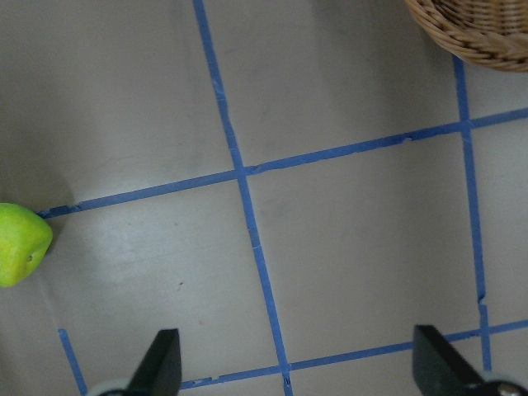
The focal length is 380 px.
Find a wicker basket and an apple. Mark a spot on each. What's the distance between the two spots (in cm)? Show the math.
Wicker basket: pixel (484, 32), depth ≈ 35.9 cm
Apple: pixel (26, 235), depth ≈ 36.9 cm
Gap across the image ≈ 47.7 cm
Depth gap = 36.9 - 35.9 = 1.0 cm
Distance = √(gap across the image² + depth gap²) = √(47.7² + 1.0²) = 47.7 cm
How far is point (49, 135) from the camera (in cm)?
39.6
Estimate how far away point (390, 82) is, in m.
0.38
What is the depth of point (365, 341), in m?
0.45
